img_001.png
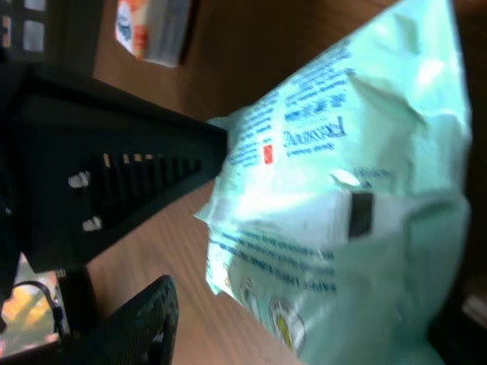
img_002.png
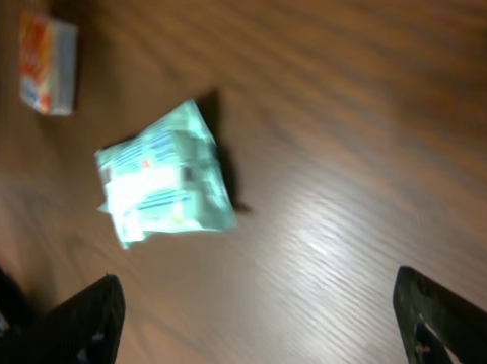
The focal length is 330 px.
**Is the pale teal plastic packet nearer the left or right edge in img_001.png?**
right

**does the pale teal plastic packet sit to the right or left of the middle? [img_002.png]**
left

